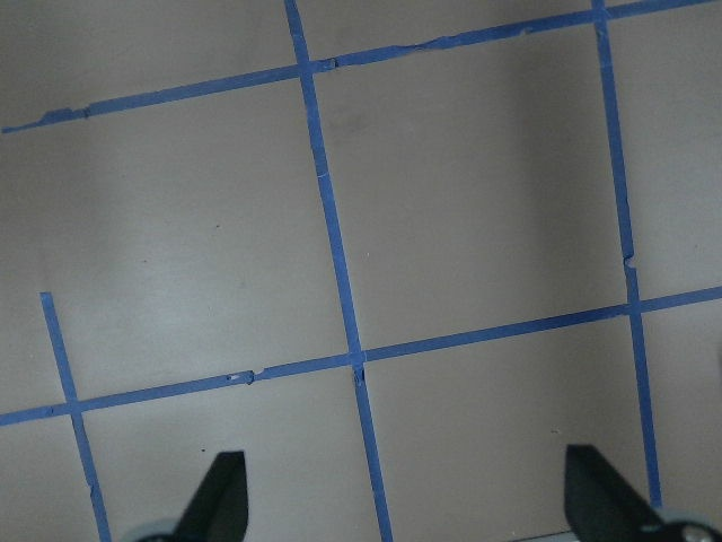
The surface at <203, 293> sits 441mm from the camera.
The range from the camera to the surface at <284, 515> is 466mm.
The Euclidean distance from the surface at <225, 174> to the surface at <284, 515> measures 301mm.
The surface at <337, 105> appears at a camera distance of 423mm.
